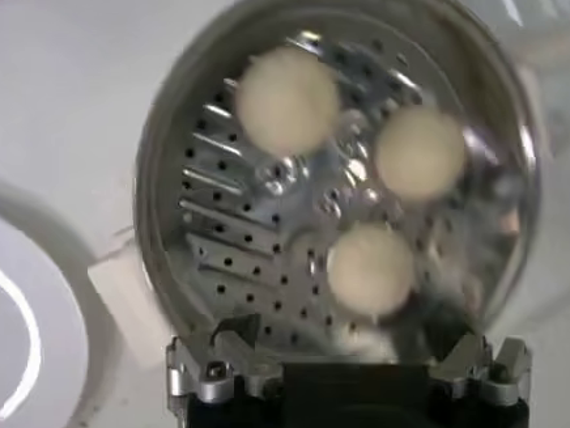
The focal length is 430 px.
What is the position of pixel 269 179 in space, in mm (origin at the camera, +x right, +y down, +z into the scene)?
(-11, -27, 345)

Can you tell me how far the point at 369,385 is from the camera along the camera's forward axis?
14.9 centimetres

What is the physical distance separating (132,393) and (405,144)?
15.86 inches

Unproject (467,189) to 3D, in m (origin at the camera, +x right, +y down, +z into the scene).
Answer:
(0.168, -0.023, 0.380)

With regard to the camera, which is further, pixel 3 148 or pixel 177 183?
pixel 3 148

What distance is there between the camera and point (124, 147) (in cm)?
45.3

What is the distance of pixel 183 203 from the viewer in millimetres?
336

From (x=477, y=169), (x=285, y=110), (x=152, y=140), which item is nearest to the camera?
(x=152, y=140)

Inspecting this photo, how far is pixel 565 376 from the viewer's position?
49.8 cm

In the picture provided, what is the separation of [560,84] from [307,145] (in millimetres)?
456

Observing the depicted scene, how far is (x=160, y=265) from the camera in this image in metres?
0.289

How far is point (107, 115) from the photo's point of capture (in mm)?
445

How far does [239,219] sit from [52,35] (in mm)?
263

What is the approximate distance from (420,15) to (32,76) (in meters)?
0.358

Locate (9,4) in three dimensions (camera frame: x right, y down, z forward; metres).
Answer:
(-0.250, -0.190, 0.414)

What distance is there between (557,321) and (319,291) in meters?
0.443

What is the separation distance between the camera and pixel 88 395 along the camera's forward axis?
0.482 meters

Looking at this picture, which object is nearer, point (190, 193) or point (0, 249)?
point (190, 193)

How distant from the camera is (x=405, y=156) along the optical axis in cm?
32.9

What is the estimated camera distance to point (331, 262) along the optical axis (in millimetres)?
346

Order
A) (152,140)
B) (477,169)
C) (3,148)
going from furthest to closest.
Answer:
(3,148)
(477,169)
(152,140)

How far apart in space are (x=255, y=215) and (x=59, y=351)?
0.277 metres

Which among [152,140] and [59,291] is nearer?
[152,140]
